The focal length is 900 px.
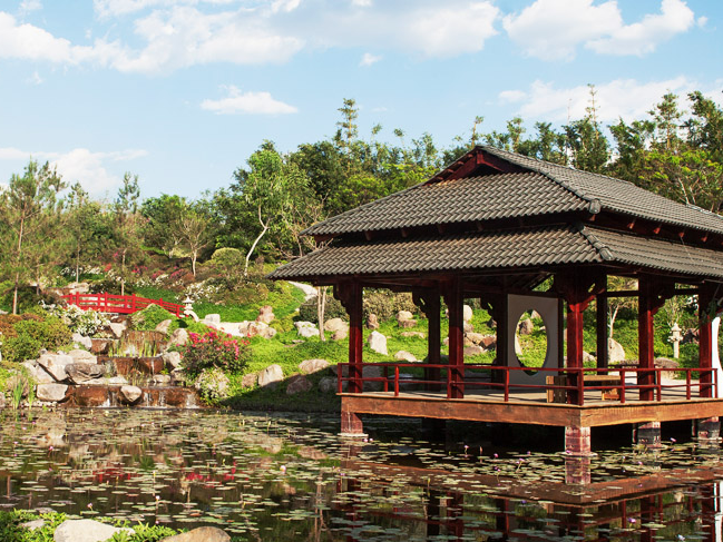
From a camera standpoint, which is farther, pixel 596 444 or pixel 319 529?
pixel 596 444

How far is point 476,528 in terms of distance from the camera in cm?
832

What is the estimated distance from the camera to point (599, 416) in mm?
13446

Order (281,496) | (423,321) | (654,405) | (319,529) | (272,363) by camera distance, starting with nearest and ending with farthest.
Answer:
(319,529) < (281,496) < (654,405) < (272,363) < (423,321)

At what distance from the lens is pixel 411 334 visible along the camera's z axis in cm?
3219

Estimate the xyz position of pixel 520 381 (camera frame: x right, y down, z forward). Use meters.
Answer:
(3.46, 2.40, 19.71)

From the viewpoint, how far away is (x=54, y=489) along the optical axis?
9920 millimetres

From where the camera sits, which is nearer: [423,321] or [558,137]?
[423,321]

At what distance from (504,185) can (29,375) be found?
13610mm

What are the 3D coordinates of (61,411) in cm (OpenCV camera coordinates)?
(-709, 332, 2100)

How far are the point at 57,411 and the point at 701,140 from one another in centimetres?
3594

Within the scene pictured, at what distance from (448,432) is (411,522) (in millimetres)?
8109

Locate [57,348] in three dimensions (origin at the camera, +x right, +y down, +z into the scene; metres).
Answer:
(-8.85, 2.27, 25.81)

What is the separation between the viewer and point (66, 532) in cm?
684

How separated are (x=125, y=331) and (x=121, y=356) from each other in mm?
2187

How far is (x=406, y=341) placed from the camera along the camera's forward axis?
31084 mm

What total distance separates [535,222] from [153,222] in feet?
119

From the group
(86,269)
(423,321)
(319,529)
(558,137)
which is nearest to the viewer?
(319,529)

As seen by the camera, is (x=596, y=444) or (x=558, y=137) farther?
(x=558, y=137)

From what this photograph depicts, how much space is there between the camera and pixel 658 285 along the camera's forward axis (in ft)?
50.7

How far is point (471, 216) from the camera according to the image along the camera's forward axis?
15.5m

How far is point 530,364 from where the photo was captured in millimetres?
25834

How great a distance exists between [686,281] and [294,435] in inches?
294
